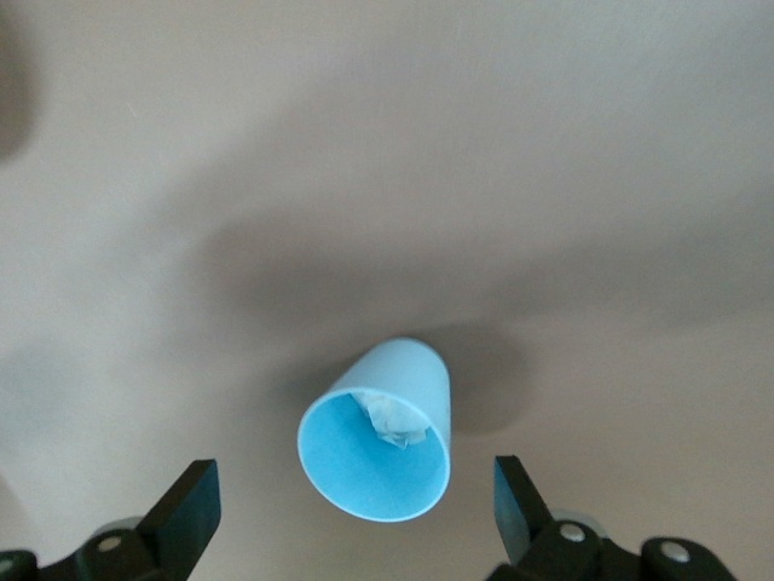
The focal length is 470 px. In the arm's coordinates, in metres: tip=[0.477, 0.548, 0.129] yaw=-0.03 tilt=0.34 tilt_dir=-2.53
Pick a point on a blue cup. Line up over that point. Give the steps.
Blue cup: at (375, 438)
Spot straight below the gripper: (402, 376)
Error right in the image ≈ -0.020 m
Error up in the image ≈ -0.050 m
Image right, in the arm's axes = (cos(yaw), sin(yaw)) = (cos(-0.03), sin(-0.03)) = (1.000, -0.030)
Image up, in the arm's axes = (-sin(yaw), cos(yaw)) = (0.030, 1.000)
Move = error right · image right + error up · image up = -0.020 · (1.000, -0.030) + (-0.050) · (0.030, 1.000) = (-0.022, -0.049) m
Target = tip + move = (0.477, 0.548) + (-0.022, -0.049) = (0.455, 0.499) m
Distance to move = √((-0.022)² + (-0.049)²) = 0.054 m
Lined up before the move (within 0.02 m)? 0.054 ≥ 0.02, so no
